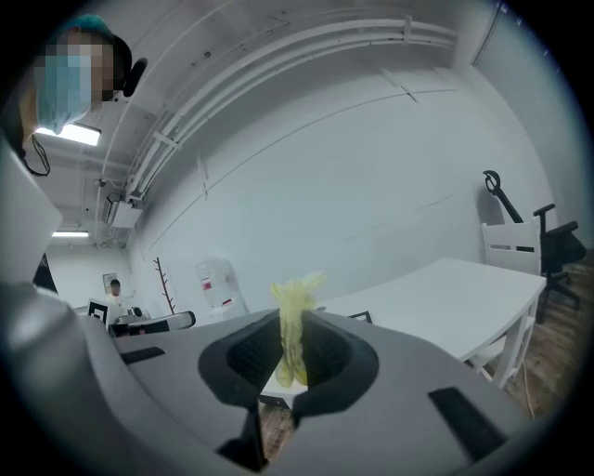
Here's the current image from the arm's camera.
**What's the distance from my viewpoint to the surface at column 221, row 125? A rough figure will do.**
Approx. 144 cm.

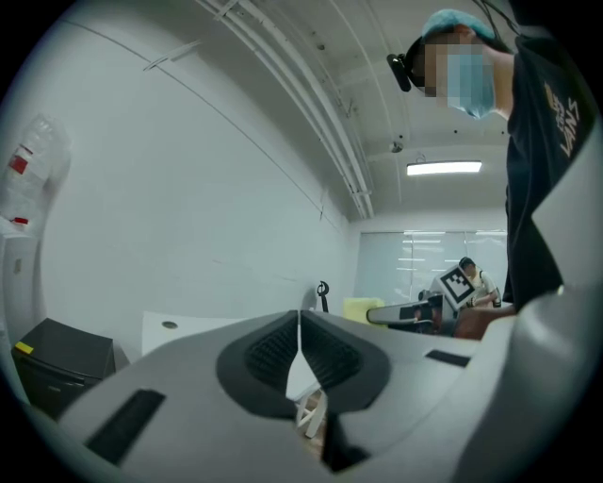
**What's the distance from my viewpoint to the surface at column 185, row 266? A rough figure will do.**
Approx. 74 cm.

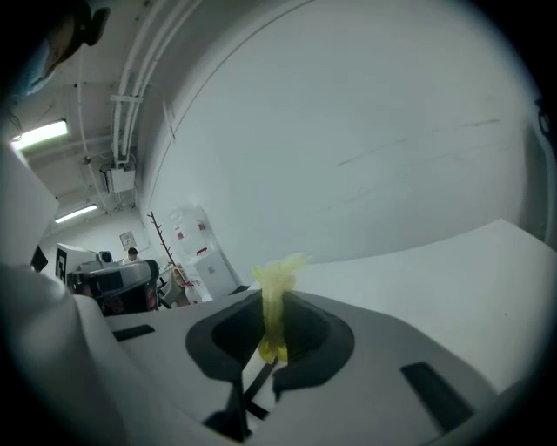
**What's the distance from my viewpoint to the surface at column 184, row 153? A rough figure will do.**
Approx. 103 cm.

